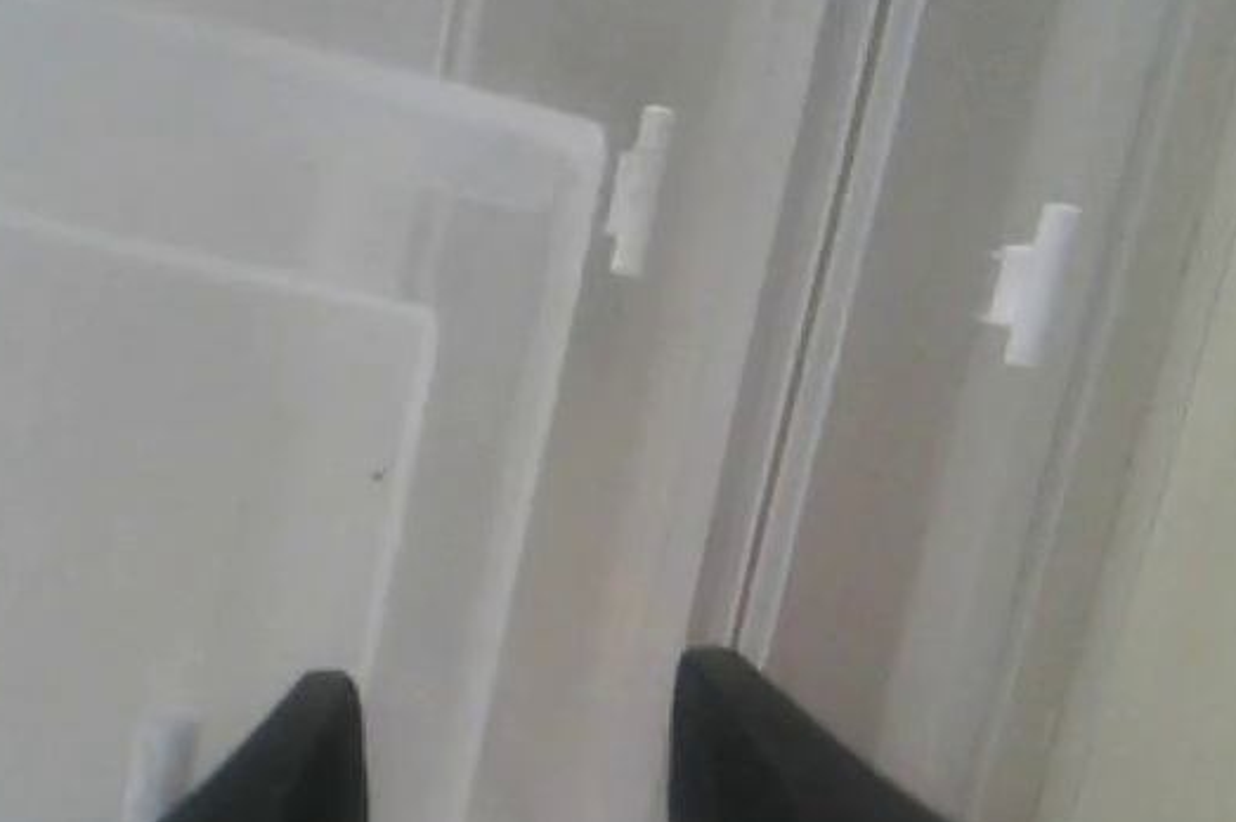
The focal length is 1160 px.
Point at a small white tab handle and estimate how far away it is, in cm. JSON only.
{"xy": [1024, 303], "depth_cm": 24.1}
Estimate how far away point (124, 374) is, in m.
0.226
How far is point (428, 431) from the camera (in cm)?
23.7
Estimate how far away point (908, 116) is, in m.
0.234
